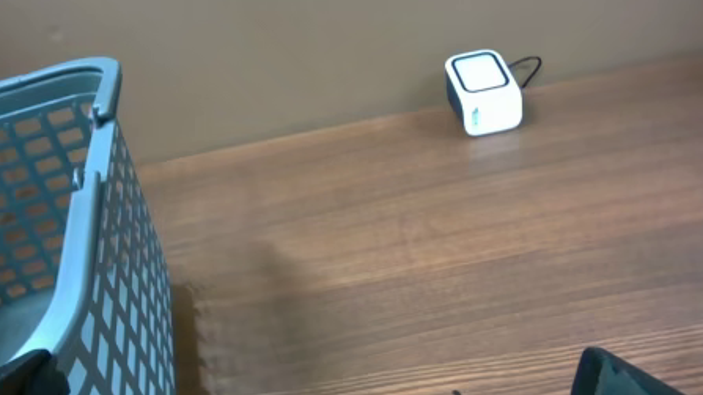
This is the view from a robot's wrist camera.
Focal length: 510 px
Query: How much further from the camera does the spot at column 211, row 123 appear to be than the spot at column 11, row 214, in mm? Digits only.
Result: 340
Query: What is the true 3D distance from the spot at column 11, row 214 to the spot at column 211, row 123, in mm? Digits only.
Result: 393
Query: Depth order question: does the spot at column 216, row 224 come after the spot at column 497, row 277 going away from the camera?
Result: Yep.
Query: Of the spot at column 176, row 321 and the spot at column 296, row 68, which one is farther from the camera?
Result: spot at column 296, row 68
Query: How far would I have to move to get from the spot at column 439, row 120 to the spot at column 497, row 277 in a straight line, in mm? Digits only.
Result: 363
